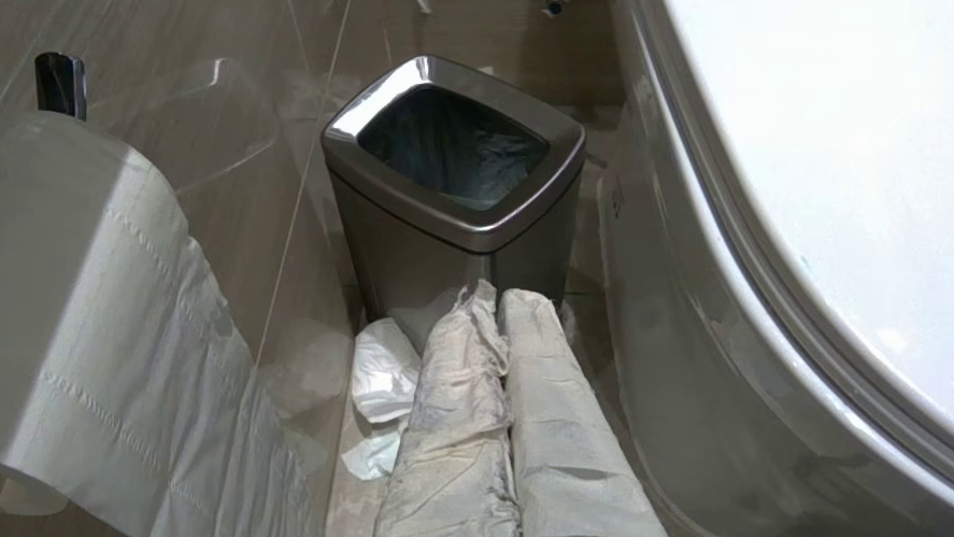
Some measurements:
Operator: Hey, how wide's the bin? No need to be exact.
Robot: ~0.24 metres
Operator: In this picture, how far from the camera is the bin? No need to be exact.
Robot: ~0.75 metres
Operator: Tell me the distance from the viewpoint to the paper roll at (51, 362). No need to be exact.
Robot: ~0.18 metres
